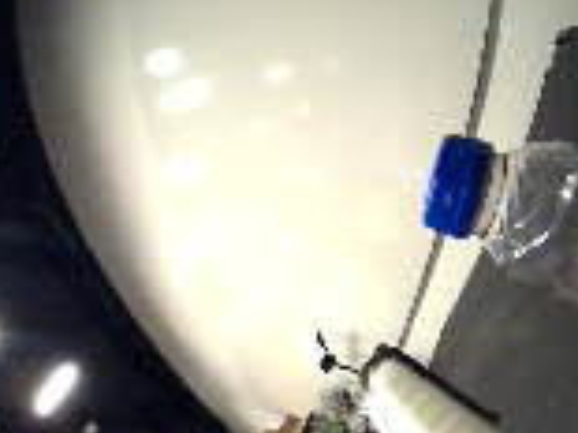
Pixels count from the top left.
Question: Is pixel <307, 315> farther from the camera than pixel <397, 345>? Answer in JSON.
Answer: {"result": true}

Question: Tell me the distance from the camera to pixel <505, 401>. (Unit: m) Answer in JSON.
Answer: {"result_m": 0.28}

Question: Estimate the camera's range to pixel <247, 266>. (Unit: m) Answer in JSON.
Answer: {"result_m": 1.47}

Question: What's the depth to pixel <180, 42>, in m? Answer in JSON.
Answer: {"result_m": 0.96}

Question: Which is closer: pixel <408, 315>, pixel <143, 181>? Answer in JSON.
Answer: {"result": "pixel <408, 315>"}

Question: How far do you reckon pixel <505, 401> is from pixel <247, 266>, in m? Answer in JSON.
Answer: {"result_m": 1.30}

Question: Let me check the distance from pixel <307, 315> to pixel <180, 42>. (Unit: m) Answer in JSON.
Answer: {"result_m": 1.34}

Question: Pixel <397, 345> is how far from pixel <408, 315>, in m? Answer in JSON.
Answer: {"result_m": 0.24}

